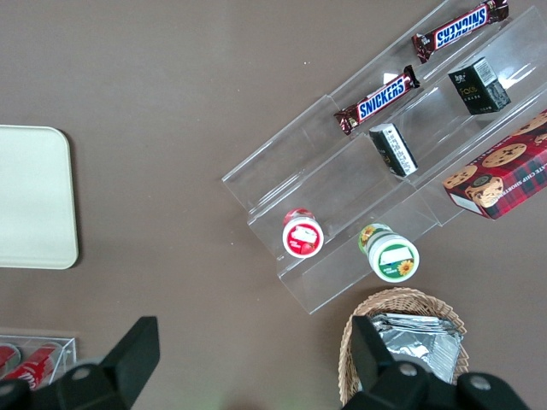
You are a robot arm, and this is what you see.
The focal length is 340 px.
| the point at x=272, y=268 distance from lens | 63.5 centimetres |
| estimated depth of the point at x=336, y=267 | 55.3 centimetres |
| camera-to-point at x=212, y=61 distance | 56.0 centimetres |
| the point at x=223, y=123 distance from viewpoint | 58.0 centimetres |
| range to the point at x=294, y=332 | 65.7 centimetres |
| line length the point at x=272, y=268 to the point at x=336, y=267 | 13.5 centimetres |
